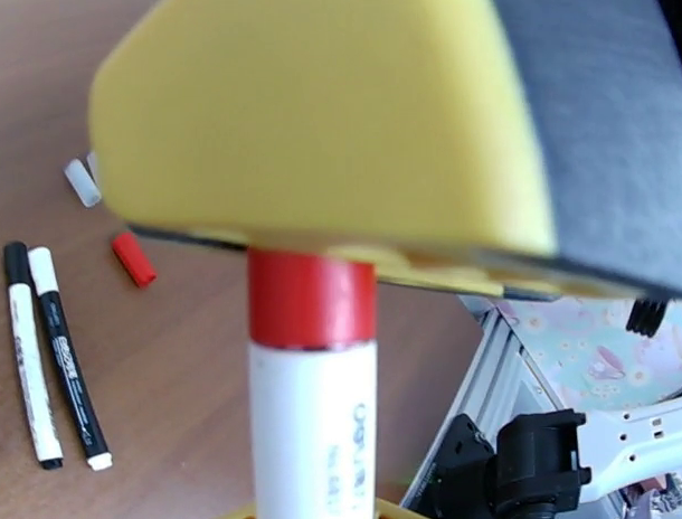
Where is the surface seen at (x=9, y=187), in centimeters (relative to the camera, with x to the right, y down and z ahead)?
(-23.8, -5.5, 27.2)

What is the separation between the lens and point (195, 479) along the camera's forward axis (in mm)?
265

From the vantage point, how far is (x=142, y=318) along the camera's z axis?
0.983 feet

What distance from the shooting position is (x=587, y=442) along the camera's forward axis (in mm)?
286

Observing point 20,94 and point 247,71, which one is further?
point 20,94

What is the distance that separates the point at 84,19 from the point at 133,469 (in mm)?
449

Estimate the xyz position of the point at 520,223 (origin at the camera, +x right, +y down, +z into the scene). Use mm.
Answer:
(11, -2, 28)

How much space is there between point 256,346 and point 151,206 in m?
0.02

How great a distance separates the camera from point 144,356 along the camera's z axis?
0.29m

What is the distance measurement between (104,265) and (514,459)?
0.32m

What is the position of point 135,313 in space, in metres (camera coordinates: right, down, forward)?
(-0.140, 0.036, 0.299)

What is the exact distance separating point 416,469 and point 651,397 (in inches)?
16.96

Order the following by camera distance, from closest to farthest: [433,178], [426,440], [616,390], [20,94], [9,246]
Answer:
1. [433,178]
2. [9,246]
3. [20,94]
4. [426,440]
5. [616,390]

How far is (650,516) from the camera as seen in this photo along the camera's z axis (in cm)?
57.8

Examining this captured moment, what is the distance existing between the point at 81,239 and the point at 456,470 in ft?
1.17

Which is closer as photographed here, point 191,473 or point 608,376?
point 191,473

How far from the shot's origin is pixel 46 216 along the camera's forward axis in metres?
0.28

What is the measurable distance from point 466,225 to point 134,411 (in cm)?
28.9

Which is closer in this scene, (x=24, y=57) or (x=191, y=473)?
(x=191, y=473)

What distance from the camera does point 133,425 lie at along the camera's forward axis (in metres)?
0.26

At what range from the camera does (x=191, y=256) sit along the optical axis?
352 mm

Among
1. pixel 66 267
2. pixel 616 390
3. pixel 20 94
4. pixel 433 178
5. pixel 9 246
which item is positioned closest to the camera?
pixel 433 178

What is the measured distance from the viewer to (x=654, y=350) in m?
0.54
